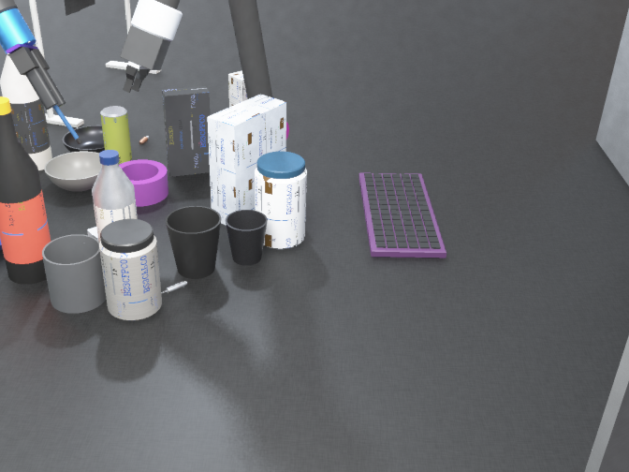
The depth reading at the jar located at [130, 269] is 107.2 centimetres.
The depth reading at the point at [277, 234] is 129.1 centimetres.
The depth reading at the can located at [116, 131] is 148.5 centimetres.
